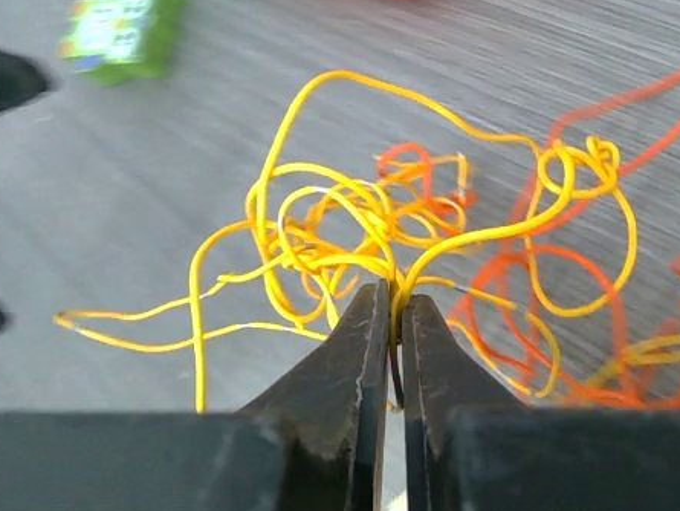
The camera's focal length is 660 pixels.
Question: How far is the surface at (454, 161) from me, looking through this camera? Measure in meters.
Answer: 0.250 m or so.

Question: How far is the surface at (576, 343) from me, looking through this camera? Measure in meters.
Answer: 0.211 m or so.

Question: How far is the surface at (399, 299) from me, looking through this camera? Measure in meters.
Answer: 0.134 m or so.

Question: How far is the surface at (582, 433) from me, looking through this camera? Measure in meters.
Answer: 0.033 m or so.

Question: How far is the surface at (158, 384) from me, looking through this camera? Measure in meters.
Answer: 0.310 m or so.

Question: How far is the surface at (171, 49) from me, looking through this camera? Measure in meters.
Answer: 0.359 m or so.

